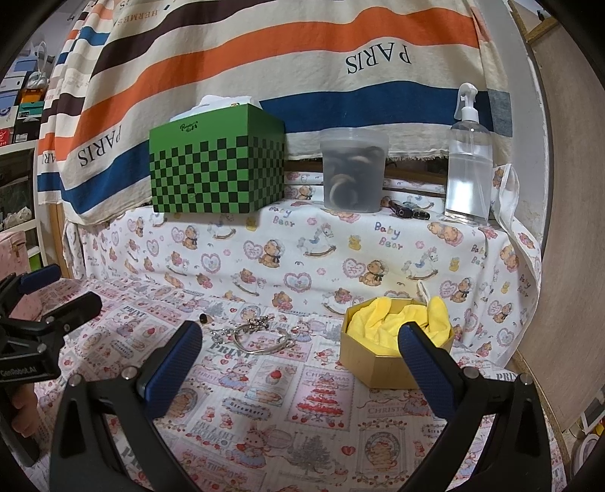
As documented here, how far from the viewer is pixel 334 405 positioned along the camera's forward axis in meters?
0.174

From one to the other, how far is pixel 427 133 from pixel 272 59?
0.267 metres

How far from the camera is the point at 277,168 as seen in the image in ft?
1.090

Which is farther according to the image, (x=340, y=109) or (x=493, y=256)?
(x=340, y=109)

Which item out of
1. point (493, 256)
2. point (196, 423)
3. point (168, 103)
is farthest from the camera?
point (168, 103)

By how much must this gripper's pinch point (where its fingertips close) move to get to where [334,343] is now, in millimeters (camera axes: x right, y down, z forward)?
(39, 68, 132)

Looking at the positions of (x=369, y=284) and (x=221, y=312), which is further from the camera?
(x=221, y=312)

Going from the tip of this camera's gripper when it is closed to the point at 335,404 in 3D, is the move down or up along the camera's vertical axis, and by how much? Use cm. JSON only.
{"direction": "down", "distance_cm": 9.7}

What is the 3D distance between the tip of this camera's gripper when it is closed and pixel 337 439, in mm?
112

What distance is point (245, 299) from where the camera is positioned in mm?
342

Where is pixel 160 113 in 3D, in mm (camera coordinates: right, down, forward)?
(-244, -247, 292)

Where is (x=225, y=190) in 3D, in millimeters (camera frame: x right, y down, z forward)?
(-91, -79, 261)

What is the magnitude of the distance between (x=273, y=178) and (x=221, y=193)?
0.089 meters

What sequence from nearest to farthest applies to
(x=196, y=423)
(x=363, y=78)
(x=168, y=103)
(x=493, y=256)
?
(x=196, y=423), (x=493, y=256), (x=363, y=78), (x=168, y=103)

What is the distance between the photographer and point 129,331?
0.234 meters

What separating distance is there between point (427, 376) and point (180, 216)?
0.355 m

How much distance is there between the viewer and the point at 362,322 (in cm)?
25.6

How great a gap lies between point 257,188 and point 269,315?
16.8 cm

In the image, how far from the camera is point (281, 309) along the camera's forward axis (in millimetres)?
322

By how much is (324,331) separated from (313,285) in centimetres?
6.1

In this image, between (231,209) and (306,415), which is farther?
(231,209)

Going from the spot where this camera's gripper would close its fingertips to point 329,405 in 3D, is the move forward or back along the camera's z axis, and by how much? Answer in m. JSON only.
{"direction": "forward", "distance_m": 0.045}

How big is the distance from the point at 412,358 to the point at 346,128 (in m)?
0.250

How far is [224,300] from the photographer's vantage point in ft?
1.101

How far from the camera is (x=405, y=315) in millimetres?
262

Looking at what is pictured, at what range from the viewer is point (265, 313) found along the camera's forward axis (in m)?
0.313

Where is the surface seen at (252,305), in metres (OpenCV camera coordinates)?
(-0.072, 0.073, 0.329)
